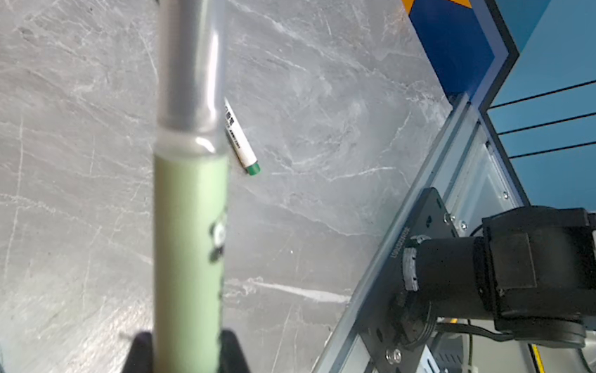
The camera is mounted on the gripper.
Operator: Could you estimate how far the spot at pixel (520, 190) is from the camera (inches)?
Robot: 30.1
Operator: Which is at a greater distance from the camera, the spot at pixel (478, 2) or the spot at pixel (238, 275)?
Robot: spot at pixel (478, 2)
Operator: Of the two, the spot at pixel (254, 343) and the spot at pixel (525, 217), which is closest to the camera?
Robot: spot at pixel (254, 343)
Operator: How much depth separates the spot at pixel (43, 11) from the spot at pixel (364, 27) (inches)?
Robot: 11.5
Operator: Please give distance of the spot at pixel (525, 217) from the spot at pixel (238, 275). [inches]
Robot: 8.8
